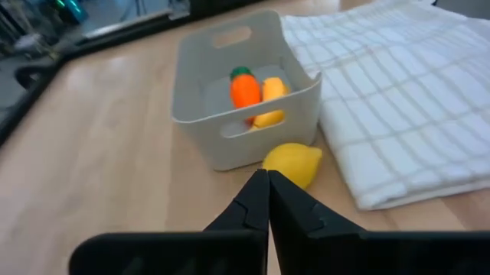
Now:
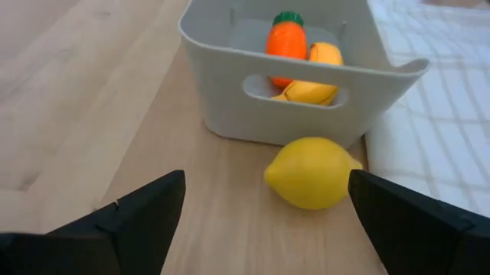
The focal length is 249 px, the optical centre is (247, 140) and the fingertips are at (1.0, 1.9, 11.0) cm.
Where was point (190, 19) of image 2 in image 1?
[176, 108]
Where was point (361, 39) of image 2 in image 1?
[292, 65]
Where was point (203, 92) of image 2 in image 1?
[201, 148]
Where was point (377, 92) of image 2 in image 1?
[303, 103]
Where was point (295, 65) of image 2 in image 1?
[247, 109]
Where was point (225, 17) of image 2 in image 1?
[197, 89]
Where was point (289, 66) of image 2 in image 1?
[244, 112]
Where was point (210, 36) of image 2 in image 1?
[191, 109]
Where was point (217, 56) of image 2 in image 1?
[200, 125]
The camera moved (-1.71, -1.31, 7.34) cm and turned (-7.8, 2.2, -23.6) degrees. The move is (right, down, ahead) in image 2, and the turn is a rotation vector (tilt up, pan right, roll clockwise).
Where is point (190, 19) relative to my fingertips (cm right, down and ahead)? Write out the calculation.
Match in image 1: (176, 108)
Lens distortion: small, but there's too little parallax to triangulate reliably
Depth: about 14.8 cm
Right of the camera = (x - centre x) * depth / focal length = (190 - 247) * 14.8 / 249 = -3.4 cm
Down from the camera = (y - centre y) * depth / focal length = (19 - 140) * 14.8 / 249 = -7.2 cm
Offset = (right, down, depth) - fingertips = (-3.4, -7.2, 14.8) - (1.0, 1.9, 11.0) = (-4.4, -9.1, 3.8) cm
Between the fingers? no
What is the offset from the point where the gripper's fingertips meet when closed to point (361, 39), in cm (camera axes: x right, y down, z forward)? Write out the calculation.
Match in image 1: (292, 65)
Lens distortion: small
Corrected for the turn = (292, 65) rotated by (7.8, -2.2, 23.6) degrees = (318, 52)
Shift in x = 318 - 361 = -43 px
Pixels from centre = 318 - 247 = 71 px
Depth = (focal length * move right - pixels from centre * move ahead) / shift = (249 * (-1.71) - 71 * 7.34) / (-43) = (-425.79 - 521.14) / (-43) = -946.93 / (-43) = 22.0 cm
Right of the camera: about 10.3 cm
Down from the camera: about -9.0 cm
Offset = (right, down, depth) - fingertips = (10.3, -9.0, 22.0) - (1.0, 1.9, 11.0) = (9.3, -10.9, 11.0) cm
Between the fingers? no
